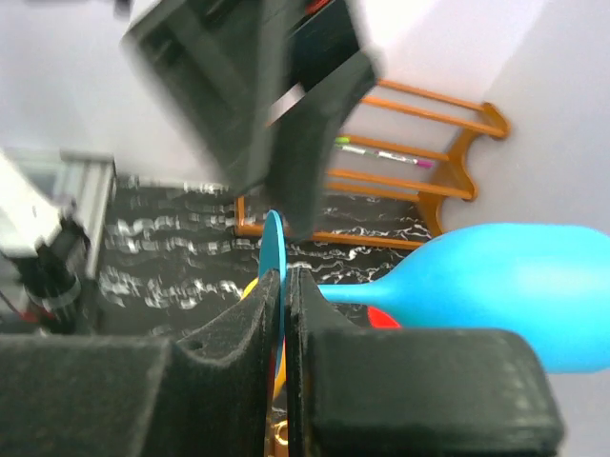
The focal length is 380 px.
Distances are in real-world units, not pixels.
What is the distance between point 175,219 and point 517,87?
711mm

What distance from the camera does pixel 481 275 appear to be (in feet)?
0.548

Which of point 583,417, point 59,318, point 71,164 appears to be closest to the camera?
point 583,417

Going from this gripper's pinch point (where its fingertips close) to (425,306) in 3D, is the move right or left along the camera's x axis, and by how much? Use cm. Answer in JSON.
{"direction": "right", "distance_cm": 6.3}

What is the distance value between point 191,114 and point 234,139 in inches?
0.94

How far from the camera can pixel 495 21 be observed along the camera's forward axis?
68.7 centimetres

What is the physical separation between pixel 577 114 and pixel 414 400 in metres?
0.756

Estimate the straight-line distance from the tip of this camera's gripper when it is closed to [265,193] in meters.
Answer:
0.075

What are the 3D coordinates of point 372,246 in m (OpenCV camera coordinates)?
(0.147, 0.031, 0.828)

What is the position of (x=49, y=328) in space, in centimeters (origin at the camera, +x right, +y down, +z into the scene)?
(-37.2, 14.1, 53.7)

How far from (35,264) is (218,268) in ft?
0.932

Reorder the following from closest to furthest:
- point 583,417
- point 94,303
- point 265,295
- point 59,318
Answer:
point 583,417 < point 265,295 < point 59,318 < point 94,303

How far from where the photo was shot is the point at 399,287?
0.589ft

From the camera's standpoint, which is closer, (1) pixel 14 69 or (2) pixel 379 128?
(1) pixel 14 69

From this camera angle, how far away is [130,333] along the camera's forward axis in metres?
0.567

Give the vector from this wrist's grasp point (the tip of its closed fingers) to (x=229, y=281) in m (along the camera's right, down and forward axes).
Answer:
(-0.129, 0.072, 0.525)

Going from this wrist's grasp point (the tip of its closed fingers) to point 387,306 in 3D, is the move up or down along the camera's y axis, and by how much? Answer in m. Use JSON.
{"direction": "down", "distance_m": 0.019}

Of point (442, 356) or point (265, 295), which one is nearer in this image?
point (442, 356)

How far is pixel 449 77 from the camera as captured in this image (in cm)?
76.0

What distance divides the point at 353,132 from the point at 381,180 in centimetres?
14.2

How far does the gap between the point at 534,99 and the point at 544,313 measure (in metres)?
0.670

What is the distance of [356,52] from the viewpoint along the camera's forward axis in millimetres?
223

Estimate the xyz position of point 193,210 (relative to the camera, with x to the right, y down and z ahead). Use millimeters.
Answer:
(-228, -43, 759)

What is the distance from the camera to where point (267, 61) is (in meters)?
0.151

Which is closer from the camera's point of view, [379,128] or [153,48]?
[153,48]

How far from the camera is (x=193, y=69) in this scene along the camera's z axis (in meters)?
0.159

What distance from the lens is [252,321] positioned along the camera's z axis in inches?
3.49
